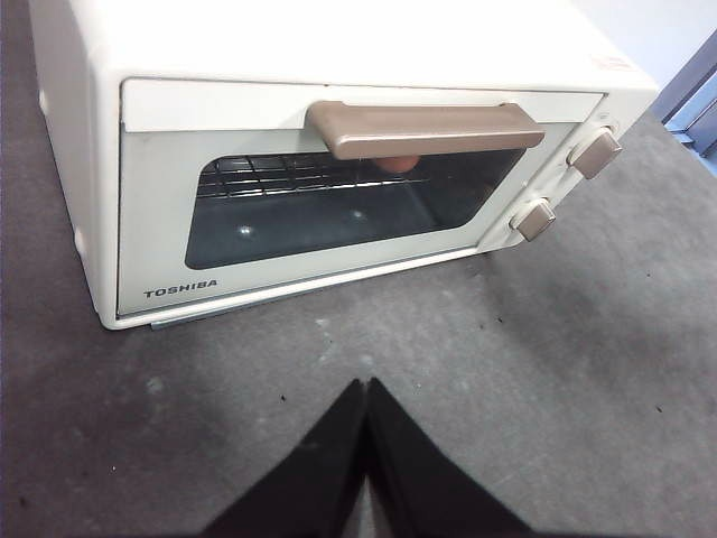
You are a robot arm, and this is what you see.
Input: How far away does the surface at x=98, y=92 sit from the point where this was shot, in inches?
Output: It's roughly 7.0 inches from the lens.
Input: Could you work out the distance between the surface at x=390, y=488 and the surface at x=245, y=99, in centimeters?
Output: 17.1 centimeters or so.
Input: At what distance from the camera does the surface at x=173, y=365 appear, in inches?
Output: Somewhere near 12.9 inches.
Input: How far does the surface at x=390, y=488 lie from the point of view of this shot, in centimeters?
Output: 7.7 centimeters, roughly.
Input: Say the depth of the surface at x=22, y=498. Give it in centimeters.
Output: 25.6 centimeters.
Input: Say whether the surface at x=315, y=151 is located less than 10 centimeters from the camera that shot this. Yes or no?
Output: No.
